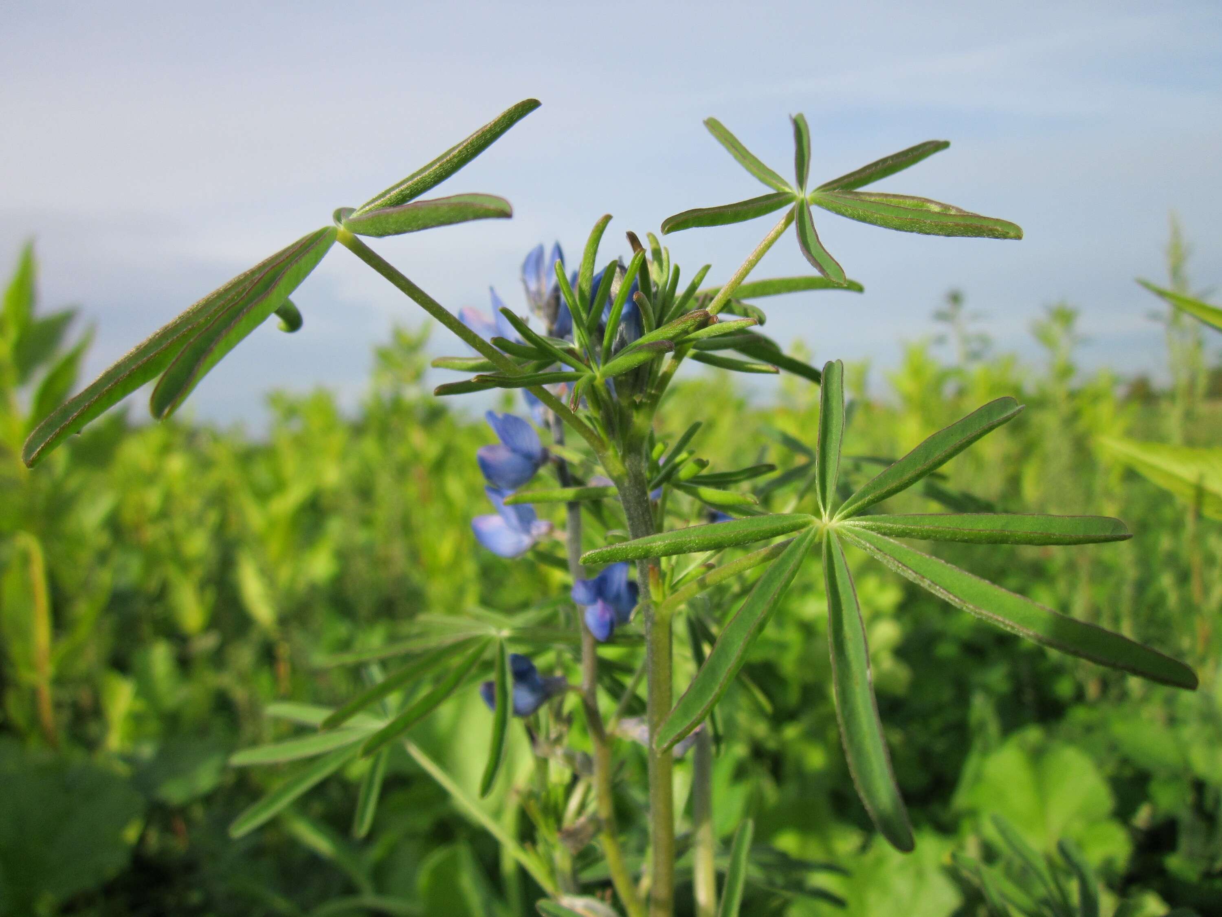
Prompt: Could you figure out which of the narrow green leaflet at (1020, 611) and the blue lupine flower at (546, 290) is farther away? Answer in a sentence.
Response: Depth comparison of the narrow green leaflet at (1020, 611) and the blue lupine flower at (546, 290): the farther is the blue lupine flower.

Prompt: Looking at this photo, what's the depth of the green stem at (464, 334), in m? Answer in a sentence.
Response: The green stem at (464, 334) appears at a camera distance of 0.097 m.

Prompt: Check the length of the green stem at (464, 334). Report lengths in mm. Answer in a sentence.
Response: A ruler laid along the green stem at (464, 334) would read about 34 mm.

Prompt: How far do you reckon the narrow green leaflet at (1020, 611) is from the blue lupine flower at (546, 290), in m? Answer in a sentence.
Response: The straight-line distance between the narrow green leaflet at (1020, 611) and the blue lupine flower at (546, 290) is 0.078 m.

